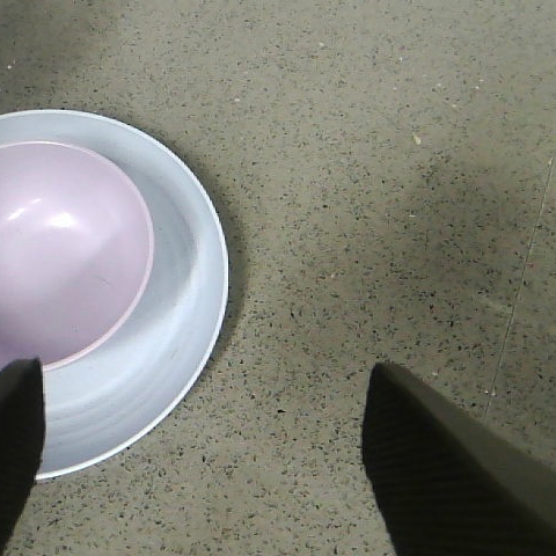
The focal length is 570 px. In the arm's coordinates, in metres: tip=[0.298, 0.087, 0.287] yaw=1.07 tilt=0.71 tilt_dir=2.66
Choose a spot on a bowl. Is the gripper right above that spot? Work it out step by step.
Bowl: pixel (26, 257)
Spot straight below the gripper: (207, 438)
Error right in the picture ≈ -0.110 m
Error up in the picture ≈ 0.102 m
Picture right, in the arm's axes = (cos(yaw), sin(yaw)) = (cos(1.07), sin(1.07)) = (0.480, 0.877)
Picture up, in the arm's axes = (-sin(yaw), cos(yaw)) = (-0.877, 0.480)
Move = error right · picture right + error up · picture up = -0.110 · (0.480, 0.877) + 0.102 · (-0.877, 0.480) = (-0.142, -0.048) m
Target = tip + move = (0.298, 0.087) + (-0.142, -0.048) = (0.156, 0.039) m
Length of the move = √((-0.142)² + (-0.048)²) = 0.150 m
Lined up (within 0.02 m)? 0.150 ≥ 0.02, so no
